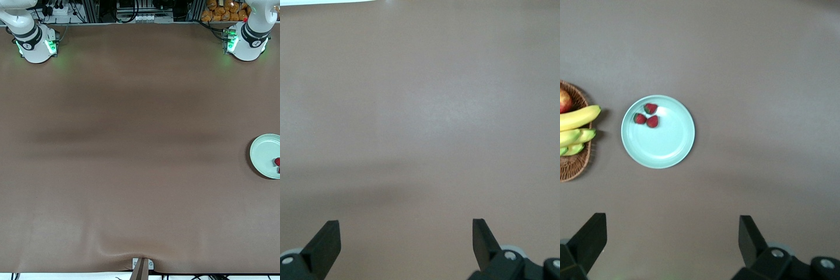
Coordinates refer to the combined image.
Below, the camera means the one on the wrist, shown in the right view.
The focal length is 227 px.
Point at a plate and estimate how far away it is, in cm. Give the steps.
Pixel: (668, 146)
Endpoints: (620, 132), (694, 132)
Apparent span = 694 - 620 = 74 px
Real span ≈ 19.9 cm
Depth = focal length * real span / apparent span = 227 * 19.9 / 74 = 61.0 cm
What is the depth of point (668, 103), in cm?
61.3
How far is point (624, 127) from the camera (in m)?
0.610
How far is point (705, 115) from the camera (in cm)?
62.8
